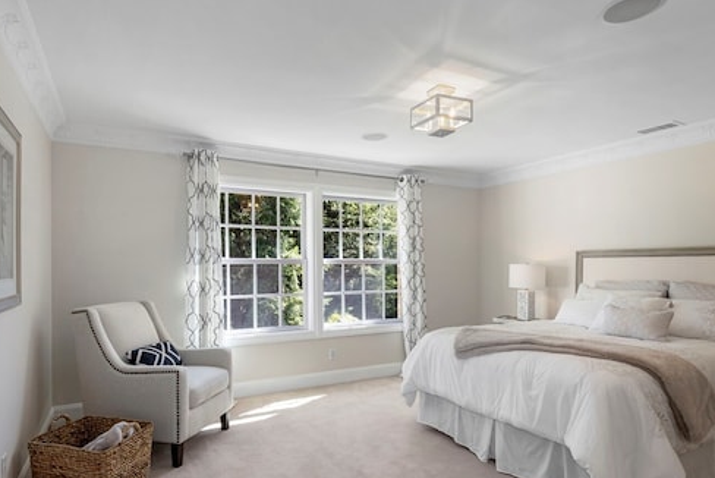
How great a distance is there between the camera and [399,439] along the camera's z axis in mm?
3267

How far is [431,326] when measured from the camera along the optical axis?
18.0 feet

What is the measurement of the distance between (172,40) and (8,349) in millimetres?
1807

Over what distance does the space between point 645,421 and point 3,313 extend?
3.20 m

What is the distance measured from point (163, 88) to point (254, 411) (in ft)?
8.89

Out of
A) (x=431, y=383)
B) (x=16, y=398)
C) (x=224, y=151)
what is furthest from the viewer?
(x=224, y=151)

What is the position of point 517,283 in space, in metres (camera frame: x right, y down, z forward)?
(1.74, 0.50, 5.01)

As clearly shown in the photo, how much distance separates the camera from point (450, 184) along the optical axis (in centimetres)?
578

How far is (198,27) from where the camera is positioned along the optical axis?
2214 mm

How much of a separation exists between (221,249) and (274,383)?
57.2 inches

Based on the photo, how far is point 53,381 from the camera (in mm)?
3353

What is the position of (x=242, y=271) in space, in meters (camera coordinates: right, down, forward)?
(-1.18, 0.34, 4.40)

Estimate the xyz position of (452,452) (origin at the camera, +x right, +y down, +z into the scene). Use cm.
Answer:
(65, 148, 306)

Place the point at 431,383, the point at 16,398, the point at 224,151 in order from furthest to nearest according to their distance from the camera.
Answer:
the point at 224,151
the point at 431,383
the point at 16,398

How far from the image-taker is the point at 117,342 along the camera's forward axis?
303 centimetres

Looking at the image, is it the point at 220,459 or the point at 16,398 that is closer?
the point at 16,398

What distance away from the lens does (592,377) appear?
7.79 feet

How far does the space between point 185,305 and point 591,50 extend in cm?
355

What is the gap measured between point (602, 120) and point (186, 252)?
3.75 metres

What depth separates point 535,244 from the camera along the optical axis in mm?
5310

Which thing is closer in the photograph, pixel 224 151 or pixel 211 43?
pixel 211 43

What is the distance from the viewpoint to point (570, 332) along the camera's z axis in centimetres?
374

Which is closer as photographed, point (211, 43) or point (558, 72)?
point (211, 43)
